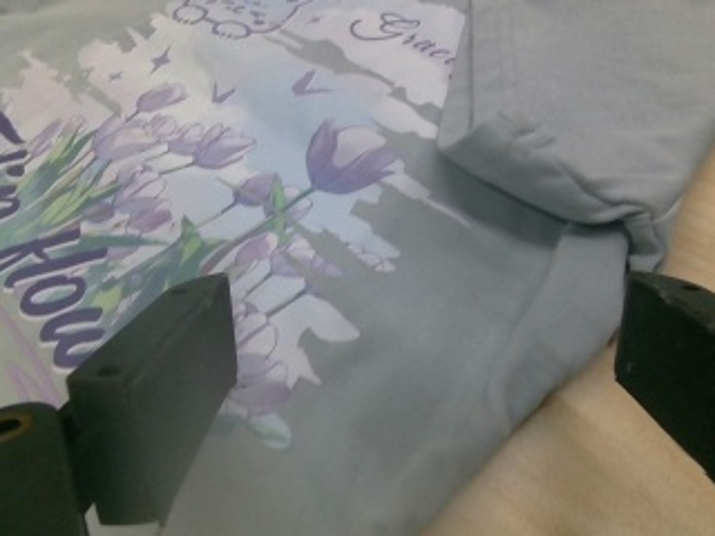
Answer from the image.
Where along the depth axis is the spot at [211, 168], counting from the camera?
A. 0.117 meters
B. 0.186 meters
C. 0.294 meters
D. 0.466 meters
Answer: B.
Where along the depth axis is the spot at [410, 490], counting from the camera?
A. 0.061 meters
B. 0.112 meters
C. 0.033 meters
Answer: B.
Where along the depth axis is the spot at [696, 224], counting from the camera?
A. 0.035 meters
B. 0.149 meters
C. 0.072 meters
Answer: B.
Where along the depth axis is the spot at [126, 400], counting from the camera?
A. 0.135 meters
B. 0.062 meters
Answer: B.
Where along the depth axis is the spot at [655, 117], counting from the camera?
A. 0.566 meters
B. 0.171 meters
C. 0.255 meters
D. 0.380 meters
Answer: B.
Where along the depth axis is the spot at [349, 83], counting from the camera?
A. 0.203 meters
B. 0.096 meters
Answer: A.
